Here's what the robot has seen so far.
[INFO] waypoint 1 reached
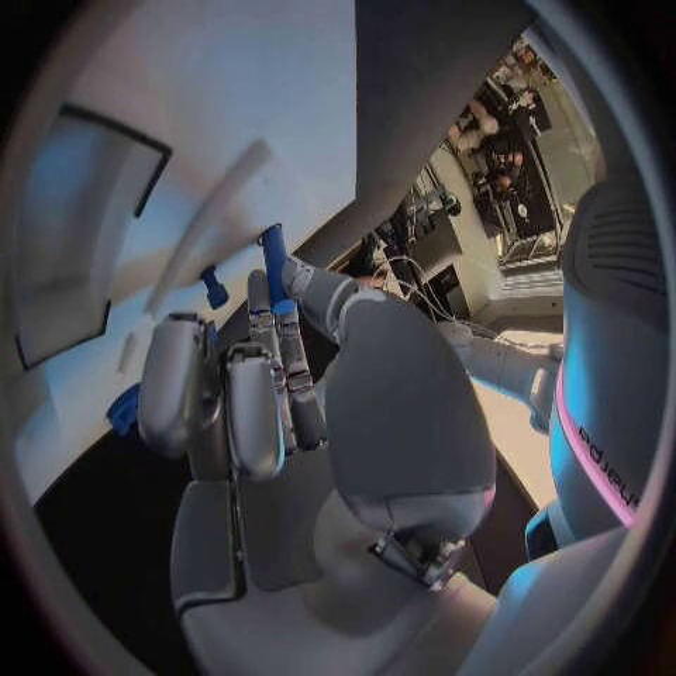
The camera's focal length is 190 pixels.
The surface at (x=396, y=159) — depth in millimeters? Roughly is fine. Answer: About 175mm
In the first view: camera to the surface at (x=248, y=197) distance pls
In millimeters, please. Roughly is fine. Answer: About 83mm
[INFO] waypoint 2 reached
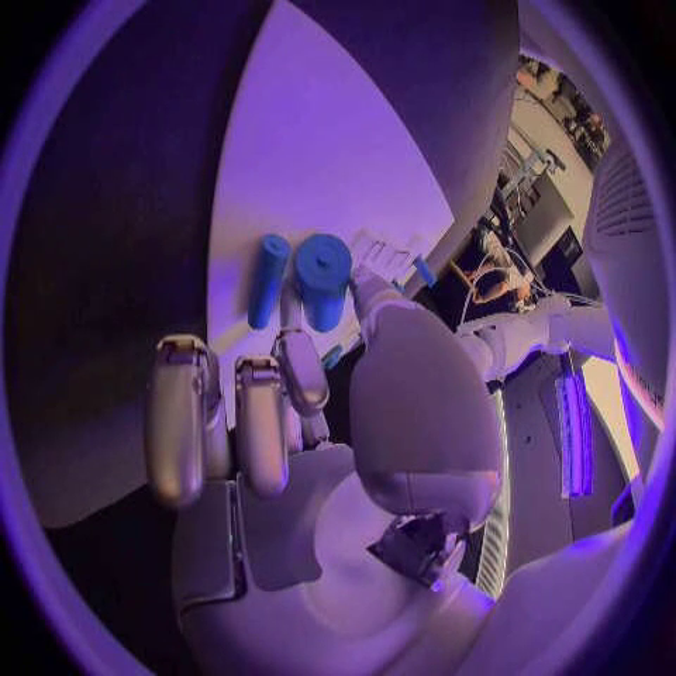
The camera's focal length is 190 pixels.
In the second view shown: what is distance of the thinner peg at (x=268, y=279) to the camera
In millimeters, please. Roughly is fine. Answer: About 92mm
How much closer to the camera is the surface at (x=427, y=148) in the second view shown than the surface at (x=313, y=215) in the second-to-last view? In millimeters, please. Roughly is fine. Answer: 61mm
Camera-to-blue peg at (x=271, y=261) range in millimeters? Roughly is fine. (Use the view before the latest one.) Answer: About 120mm
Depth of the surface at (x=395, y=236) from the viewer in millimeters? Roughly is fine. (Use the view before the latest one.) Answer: About 676mm
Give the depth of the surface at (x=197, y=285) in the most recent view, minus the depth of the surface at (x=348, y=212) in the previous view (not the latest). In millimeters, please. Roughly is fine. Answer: -165mm
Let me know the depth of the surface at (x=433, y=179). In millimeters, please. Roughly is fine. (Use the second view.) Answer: About 143mm
